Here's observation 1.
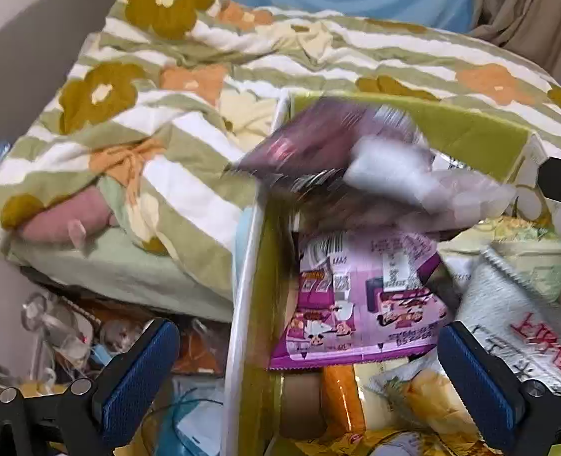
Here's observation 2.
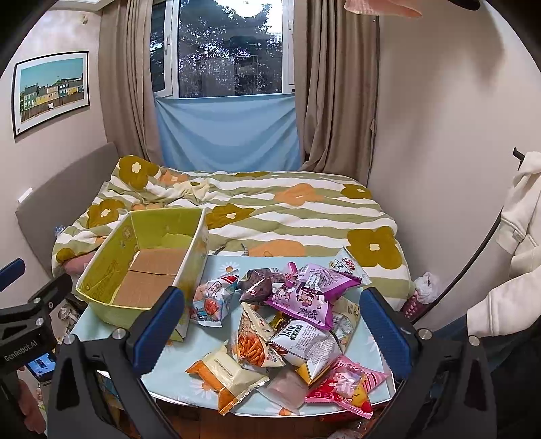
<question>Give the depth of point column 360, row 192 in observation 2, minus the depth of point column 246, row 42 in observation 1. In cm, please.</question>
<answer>42.5</answer>
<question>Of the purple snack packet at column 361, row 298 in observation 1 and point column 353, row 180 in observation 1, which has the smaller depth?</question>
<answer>point column 353, row 180 in observation 1</answer>
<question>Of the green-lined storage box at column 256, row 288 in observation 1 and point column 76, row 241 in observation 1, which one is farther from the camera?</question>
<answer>point column 76, row 241 in observation 1</answer>
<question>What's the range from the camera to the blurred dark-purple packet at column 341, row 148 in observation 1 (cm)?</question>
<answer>15.0</answer>
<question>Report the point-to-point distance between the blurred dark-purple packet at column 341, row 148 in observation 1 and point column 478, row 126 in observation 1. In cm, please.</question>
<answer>18.2</answer>
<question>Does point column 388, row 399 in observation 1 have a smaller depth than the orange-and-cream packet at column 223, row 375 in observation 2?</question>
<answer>Yes</answer>
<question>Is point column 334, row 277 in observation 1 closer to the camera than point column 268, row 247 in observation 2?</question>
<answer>Yes</answer>
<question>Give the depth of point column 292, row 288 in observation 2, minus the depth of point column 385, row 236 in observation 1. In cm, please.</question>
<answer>15.8</answer>
